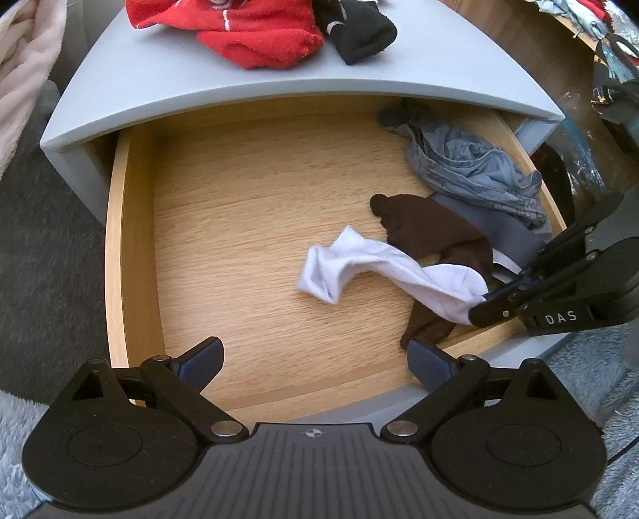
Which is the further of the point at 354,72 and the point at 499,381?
the point at 354,72

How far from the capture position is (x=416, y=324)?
0.701ft

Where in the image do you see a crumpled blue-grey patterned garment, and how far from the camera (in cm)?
[475,168], 22.6 cm

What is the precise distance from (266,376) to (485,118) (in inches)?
12.73

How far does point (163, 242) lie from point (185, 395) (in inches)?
6.97

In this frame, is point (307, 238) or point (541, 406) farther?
point (307, 238)

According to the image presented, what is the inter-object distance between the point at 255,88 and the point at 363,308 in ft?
0.57

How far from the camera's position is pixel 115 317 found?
131mm

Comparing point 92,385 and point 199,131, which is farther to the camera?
point 199,131

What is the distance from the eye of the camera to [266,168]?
0.839 ft

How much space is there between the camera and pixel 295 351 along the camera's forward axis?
0.20 meters

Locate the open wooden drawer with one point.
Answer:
(119, 248)

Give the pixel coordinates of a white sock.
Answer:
(383, 272)

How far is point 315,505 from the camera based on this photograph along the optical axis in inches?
1.46

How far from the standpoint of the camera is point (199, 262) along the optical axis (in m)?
0.21

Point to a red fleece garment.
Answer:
(260, 36)

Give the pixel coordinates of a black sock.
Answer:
(359, 31)

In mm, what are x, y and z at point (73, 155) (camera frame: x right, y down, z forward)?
(-174, -79, 147)

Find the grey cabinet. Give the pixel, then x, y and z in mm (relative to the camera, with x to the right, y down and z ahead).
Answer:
(132,100), at (-114, -103, 136)

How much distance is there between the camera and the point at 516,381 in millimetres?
68

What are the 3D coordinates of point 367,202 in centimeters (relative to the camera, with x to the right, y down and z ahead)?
(4.8, -5.5, 25.7)

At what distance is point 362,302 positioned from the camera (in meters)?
0.23

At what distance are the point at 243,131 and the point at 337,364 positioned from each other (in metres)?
0.23
